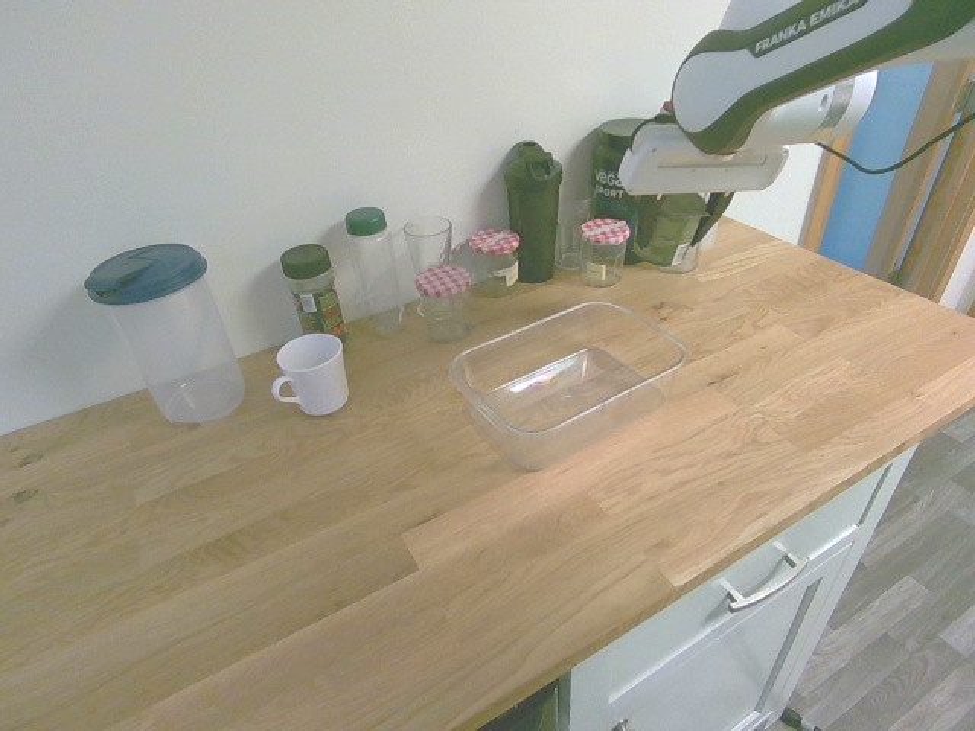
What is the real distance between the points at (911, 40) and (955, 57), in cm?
3.6
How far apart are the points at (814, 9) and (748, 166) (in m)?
0.309
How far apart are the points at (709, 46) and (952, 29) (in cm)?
18.1
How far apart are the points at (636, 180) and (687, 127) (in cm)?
16.7
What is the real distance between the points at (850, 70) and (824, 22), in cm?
3.8
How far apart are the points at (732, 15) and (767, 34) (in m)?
0.149
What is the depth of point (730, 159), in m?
0.695
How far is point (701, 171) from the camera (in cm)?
69.8
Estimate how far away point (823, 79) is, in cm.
41.8
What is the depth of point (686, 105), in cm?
51.7
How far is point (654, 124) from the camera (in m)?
0.648
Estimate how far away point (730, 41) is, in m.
0.476
